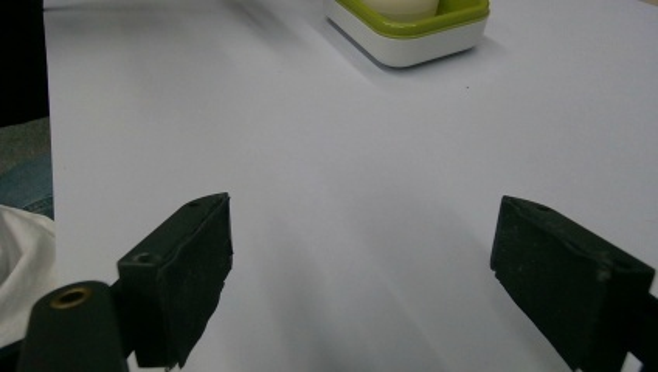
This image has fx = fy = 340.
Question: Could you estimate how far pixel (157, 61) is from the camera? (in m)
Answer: Roughly 0.283 metres from the viewpoint.

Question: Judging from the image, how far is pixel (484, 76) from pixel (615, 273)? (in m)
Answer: approx 0.214 metres

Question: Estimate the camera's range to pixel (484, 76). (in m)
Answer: Maybe 0.243 metres.

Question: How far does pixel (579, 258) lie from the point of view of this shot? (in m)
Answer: Maybe 0.067 metres.

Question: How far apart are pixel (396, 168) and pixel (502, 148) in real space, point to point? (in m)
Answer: Around 0.065 metres, point to point.

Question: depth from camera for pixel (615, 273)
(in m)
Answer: About 0.061 metres from the camera.

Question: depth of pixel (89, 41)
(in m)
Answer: Somewhere near 0.316 metres.

